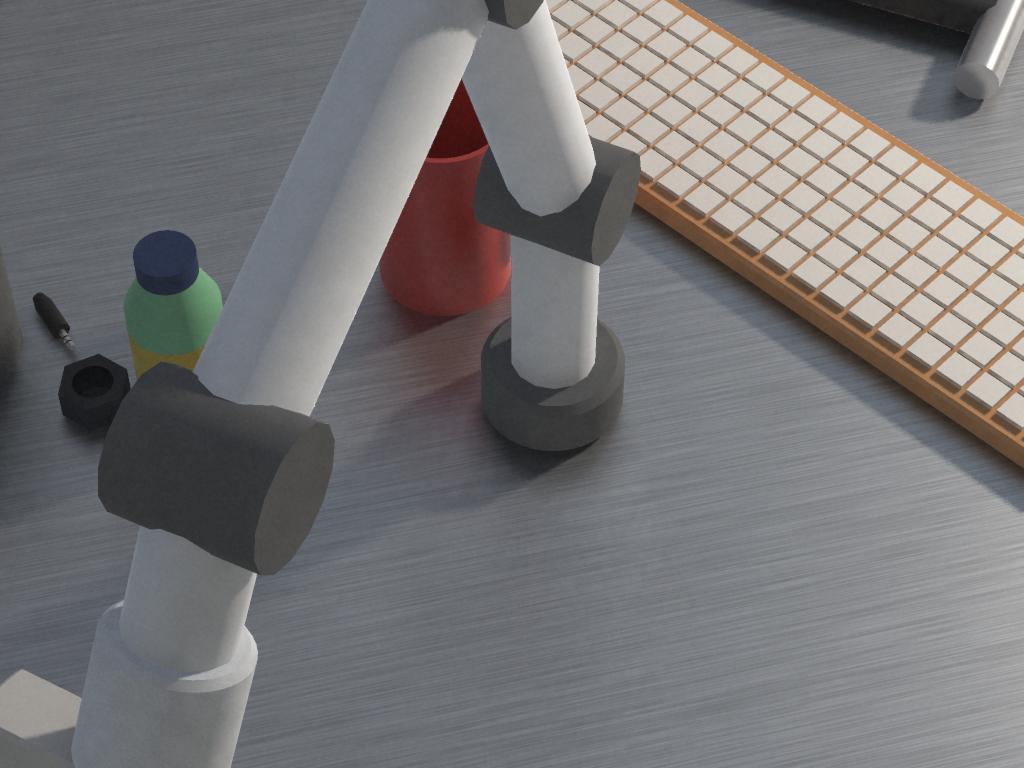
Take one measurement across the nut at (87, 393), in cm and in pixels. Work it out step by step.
Physical size ≈ 3.6 cm
Edges: (73, 420), (107, 358)
Apparent size = sqrt((107 - 73)^2 + (420 - 358)^2) = 71 px
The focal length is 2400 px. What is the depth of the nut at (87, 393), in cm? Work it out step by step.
Depth = focal length * physical size / apparent size = 2400 * 3.6 / 71 = 121.7 cm
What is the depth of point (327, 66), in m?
1.384
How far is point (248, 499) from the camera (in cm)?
77.7
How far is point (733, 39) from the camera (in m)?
1.379
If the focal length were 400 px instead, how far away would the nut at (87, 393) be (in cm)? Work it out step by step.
Depth = focal length * physical size / apparent size = 400 * 3.6 / 71 = 20.3 cm
